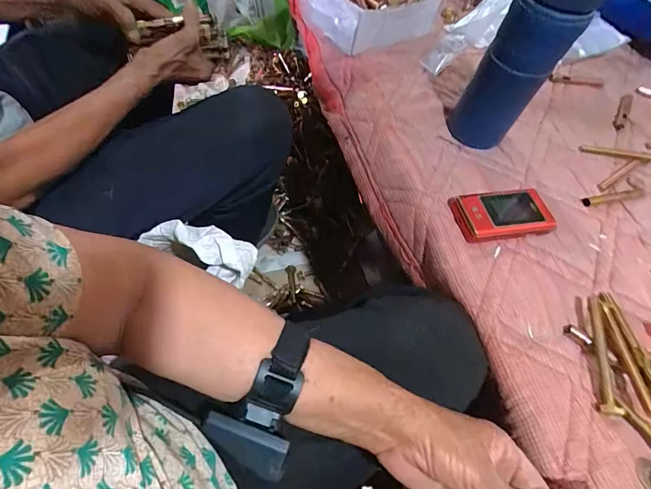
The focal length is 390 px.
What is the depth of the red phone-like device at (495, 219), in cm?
44.7
